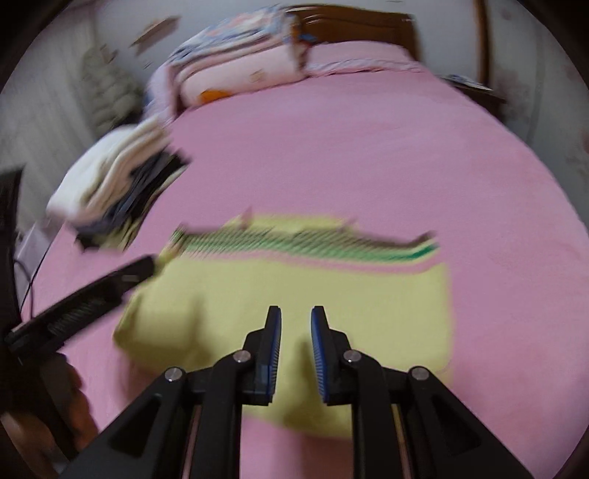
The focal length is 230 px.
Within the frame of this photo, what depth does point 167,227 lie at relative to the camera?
1.096 ft

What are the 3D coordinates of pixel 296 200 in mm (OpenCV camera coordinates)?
(0, -72, 300)

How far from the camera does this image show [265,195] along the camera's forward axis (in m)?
0.321

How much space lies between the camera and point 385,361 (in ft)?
0.495

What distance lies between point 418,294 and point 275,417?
0.519 feet

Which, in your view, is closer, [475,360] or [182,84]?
[475,360]

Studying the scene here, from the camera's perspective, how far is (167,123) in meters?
0.934

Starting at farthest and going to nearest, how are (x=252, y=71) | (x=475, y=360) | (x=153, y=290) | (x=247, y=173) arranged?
1. (x=252, y=71)
2. (x=247, y=173)
3. (x=153, y=290)
4. (x=475, y=360)

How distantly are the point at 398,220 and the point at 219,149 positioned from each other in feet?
1.449

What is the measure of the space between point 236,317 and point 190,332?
0.050 metres

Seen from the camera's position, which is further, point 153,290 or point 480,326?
point 153,290

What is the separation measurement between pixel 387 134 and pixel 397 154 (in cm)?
8.6

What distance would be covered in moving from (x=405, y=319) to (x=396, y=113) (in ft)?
1.669

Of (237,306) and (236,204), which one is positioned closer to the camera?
(237,306)

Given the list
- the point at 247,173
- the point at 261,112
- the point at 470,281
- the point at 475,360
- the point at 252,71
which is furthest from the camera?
the point at 252,71

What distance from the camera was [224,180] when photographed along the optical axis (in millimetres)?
378

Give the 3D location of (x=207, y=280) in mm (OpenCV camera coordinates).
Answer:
(-95, 28, 230)

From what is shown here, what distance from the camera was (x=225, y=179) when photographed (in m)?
0.380

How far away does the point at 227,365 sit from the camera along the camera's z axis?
0.072 meters

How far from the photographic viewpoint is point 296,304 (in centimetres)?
19.8

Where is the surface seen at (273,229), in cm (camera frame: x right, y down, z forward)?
(-2.7, -2.9, 26.6)

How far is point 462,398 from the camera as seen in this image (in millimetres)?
115

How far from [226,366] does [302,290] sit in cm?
13.8
